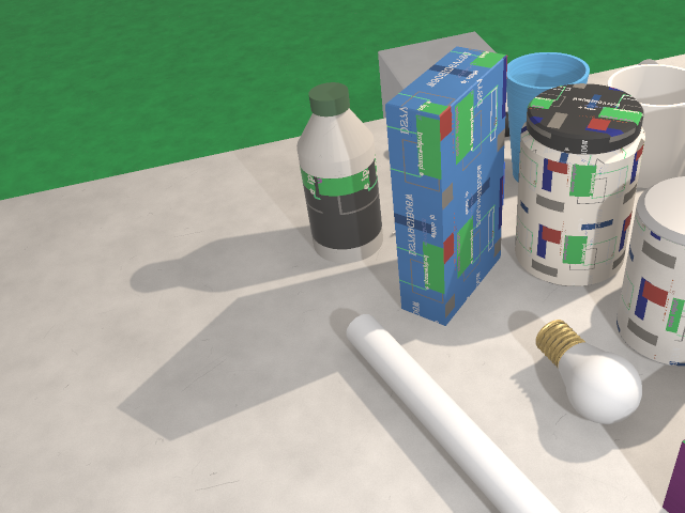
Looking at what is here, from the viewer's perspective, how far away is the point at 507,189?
26.50 inches

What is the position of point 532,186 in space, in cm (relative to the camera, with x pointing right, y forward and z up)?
(13.7, 52.5, 5.0)

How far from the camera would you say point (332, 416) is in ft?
1.620

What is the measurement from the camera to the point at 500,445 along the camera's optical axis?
0.461 m

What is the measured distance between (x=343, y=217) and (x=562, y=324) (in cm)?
19.2

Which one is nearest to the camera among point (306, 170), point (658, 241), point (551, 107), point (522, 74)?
point (658, 241)

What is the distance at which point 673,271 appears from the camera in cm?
44.5

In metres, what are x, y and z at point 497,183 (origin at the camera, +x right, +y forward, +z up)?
(0.115, 0.543, 0.055)

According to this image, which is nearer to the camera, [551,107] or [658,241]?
[658,241]

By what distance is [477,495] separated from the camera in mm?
436

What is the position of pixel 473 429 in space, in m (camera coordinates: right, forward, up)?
(0.080, 0.444, -0.105)

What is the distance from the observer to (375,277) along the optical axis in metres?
0.599

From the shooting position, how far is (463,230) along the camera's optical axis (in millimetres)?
519

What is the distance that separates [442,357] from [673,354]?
153 millimetres

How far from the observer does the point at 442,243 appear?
496mm

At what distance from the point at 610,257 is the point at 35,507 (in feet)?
1.420

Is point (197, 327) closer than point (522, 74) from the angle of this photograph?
Yes

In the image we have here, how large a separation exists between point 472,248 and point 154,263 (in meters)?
0.282

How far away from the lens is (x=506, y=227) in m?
0.631

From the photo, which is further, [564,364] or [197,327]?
[197,327]

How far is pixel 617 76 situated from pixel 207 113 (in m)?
2.060

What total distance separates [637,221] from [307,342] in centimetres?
24.6

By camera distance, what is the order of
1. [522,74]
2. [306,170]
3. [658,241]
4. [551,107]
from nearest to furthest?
[658,241] → [551,107] → [306,170] → [522,74]
